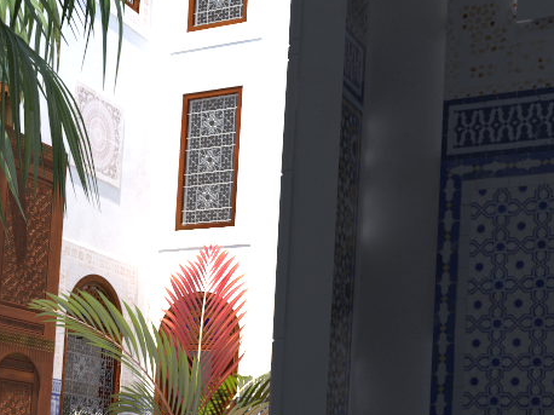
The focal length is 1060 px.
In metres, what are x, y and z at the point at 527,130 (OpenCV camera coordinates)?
(0.37, -0.11, 1.65)

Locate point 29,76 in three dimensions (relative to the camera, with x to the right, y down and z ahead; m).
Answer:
(-0.61, -0.32, 2.71)

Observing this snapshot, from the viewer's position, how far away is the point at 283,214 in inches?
57.6

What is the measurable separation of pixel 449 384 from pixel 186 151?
20.1ft

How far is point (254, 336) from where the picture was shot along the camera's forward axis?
6.97 meters

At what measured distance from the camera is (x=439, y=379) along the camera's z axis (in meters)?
1.61

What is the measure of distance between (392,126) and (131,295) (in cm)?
558

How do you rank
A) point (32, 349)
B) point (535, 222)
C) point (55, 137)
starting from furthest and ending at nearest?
point (32, 349) > point (55, 137) > point (535, 222)

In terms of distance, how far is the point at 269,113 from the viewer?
737 centimetres

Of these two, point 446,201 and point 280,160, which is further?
point 280,160

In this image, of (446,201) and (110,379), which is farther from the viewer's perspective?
(110,379)

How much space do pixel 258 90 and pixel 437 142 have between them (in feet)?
18.9

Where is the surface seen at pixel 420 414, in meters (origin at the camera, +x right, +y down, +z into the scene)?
(0.22, 0.32, 1.62)

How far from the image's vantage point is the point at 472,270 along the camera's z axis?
1.63 meters

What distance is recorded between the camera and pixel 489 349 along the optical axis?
1585 mm

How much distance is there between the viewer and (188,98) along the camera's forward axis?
769 cm

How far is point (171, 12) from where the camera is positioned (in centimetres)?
794

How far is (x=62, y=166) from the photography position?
2.86 m

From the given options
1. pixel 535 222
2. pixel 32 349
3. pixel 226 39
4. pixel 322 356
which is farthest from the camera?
pixel 226 39

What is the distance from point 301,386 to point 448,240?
1.31ft

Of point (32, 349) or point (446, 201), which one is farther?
point (32, 349)

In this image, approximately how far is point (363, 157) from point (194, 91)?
599 cm

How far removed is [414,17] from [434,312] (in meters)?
0.48
